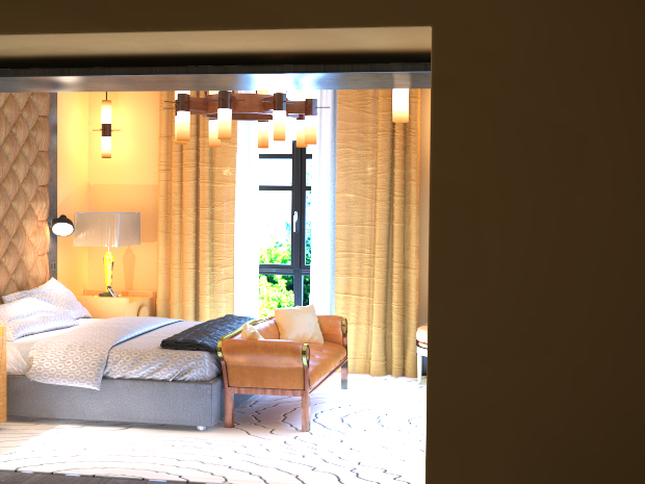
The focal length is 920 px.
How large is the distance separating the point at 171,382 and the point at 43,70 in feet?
8.33

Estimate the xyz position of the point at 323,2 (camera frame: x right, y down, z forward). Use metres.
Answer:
(0.00, -0.91, 3.51)

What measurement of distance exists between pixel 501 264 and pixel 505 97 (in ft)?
2.03

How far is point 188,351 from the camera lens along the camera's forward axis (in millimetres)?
6238

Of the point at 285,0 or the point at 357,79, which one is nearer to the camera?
the point at 285,0

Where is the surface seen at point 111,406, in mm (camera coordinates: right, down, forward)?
(-1413, 1104, 6264)

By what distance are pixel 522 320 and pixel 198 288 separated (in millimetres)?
5504

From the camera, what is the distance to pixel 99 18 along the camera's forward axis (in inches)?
145

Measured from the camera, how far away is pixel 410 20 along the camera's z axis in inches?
136

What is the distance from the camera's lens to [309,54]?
413 cm

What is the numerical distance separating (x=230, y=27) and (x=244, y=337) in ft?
10.1

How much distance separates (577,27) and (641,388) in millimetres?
1335

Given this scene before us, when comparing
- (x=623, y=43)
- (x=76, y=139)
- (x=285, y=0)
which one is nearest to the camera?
(x=623, y=43)

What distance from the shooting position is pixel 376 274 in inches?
321

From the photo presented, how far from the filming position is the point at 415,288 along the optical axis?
809cm

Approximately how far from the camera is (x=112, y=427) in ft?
20.6

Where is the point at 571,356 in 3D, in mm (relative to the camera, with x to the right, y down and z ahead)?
(918, 421, 3370)

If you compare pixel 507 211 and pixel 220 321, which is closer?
pixel 507 211

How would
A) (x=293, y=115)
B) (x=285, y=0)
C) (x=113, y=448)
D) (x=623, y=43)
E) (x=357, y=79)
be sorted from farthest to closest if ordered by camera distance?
(x=293, y=115) → (x=113, y=448) → (x=357, y=79) → (x=285, y=0) → (x=623, y=43)

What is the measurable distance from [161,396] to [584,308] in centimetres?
357

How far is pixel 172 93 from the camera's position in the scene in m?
8.53

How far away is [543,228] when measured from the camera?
337 centimetres

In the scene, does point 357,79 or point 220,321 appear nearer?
point 357,79
